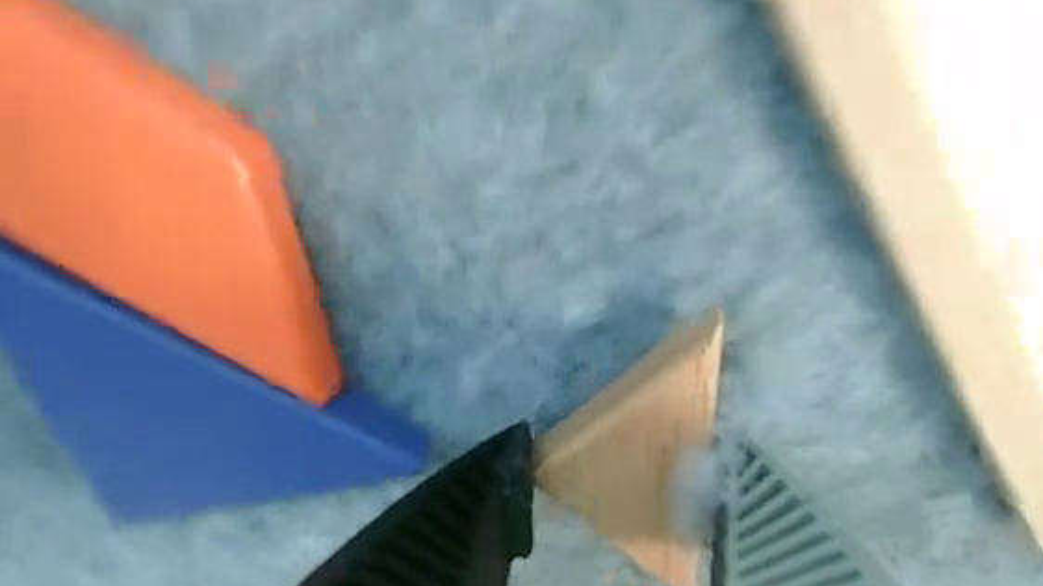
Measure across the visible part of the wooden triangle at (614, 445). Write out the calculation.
Physical size ≈ 2.2 cm
Edge pixels: (543, 438), (690, 453)
Size in the image = √((690 − 543)² + (453 − 438)²) = 148 px
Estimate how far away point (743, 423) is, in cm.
12.4
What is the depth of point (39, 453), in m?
0.13
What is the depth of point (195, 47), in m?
0.10
